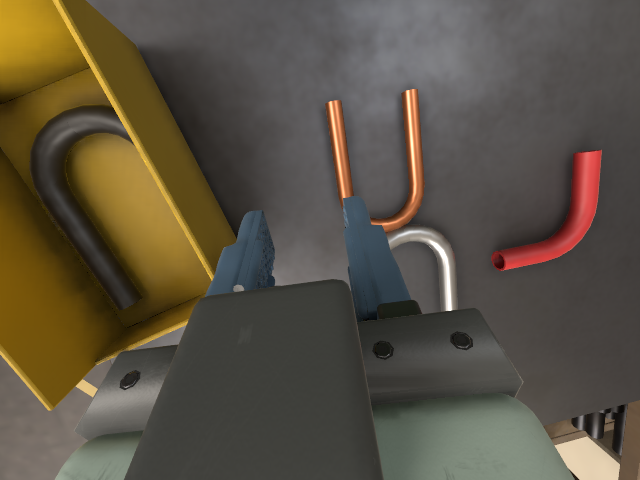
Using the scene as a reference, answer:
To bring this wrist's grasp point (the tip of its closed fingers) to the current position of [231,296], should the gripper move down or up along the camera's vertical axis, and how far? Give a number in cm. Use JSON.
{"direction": "down", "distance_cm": 1.9}

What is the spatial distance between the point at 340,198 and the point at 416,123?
0.097 meters

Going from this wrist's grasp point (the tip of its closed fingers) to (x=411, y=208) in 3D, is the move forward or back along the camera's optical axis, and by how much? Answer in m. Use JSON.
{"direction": "forward", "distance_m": 0.124}

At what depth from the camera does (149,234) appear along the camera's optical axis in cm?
26.5

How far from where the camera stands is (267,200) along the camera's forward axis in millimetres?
276

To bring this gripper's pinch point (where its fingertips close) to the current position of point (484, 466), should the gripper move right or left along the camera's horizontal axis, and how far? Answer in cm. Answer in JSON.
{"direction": "right", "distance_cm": 3.4}

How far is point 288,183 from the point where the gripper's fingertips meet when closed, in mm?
128

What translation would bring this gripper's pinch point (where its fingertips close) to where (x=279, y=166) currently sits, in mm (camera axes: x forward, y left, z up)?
(113, 31, 61)

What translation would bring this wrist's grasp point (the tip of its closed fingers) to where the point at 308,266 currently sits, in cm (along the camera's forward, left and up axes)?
(13.9, 0.5, -3.5)

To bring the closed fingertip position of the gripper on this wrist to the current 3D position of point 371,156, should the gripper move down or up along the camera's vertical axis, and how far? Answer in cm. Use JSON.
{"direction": "up", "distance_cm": 7.3}

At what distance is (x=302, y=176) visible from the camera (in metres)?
0.276

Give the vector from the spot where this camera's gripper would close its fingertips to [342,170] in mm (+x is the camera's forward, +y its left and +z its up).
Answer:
(107, -28, 56)

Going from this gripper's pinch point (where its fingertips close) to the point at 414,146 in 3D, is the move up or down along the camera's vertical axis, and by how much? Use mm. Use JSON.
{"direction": "up", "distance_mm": 79}

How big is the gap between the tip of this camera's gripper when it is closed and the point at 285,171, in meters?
0.131

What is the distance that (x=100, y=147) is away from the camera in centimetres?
24.4

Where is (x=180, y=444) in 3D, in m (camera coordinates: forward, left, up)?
(0.036, 0.018, -0.026)

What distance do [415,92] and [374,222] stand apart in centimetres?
12.2

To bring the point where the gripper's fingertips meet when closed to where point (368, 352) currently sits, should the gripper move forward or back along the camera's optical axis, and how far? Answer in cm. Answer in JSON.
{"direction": "back", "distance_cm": 9.2}

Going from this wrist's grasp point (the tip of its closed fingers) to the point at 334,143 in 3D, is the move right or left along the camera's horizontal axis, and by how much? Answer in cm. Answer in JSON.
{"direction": "right", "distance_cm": 2.0}

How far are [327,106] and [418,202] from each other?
0.407 feet
